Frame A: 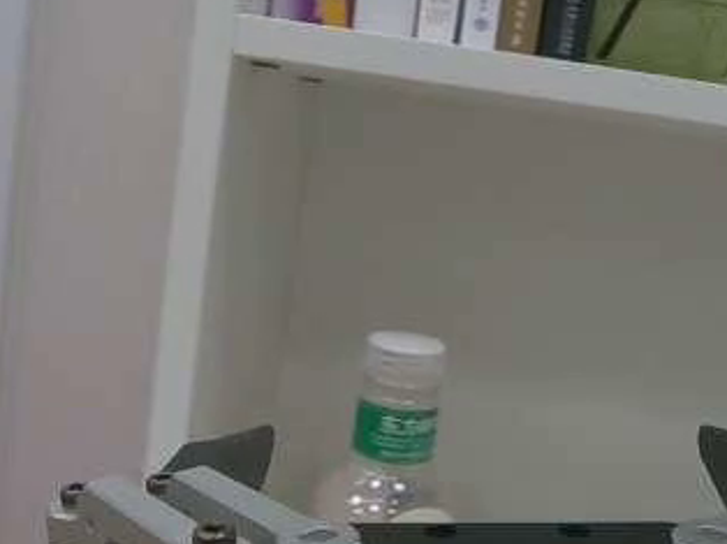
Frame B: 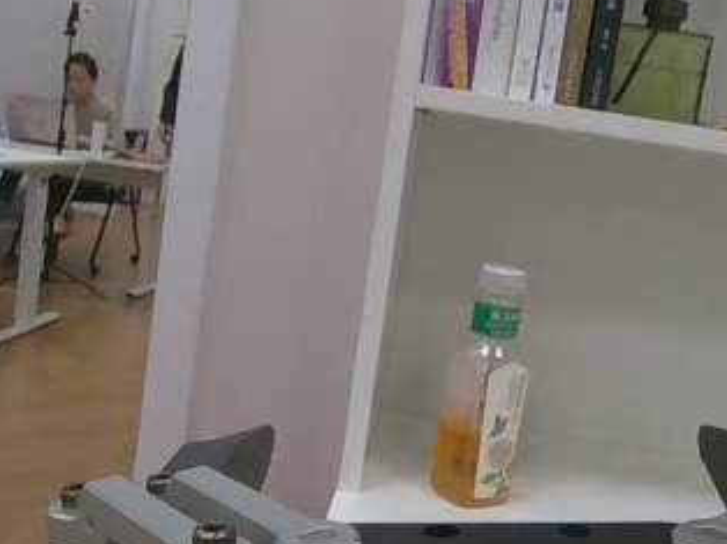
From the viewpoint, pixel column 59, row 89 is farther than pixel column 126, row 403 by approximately 2.227 metres.
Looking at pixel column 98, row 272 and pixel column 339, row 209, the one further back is pixel column 98, row 272.
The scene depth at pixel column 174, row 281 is 0.889 metres.
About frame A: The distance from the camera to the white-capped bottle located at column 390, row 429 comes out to 0.386 metres.
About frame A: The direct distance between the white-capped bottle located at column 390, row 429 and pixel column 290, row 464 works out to 0.230 metres.
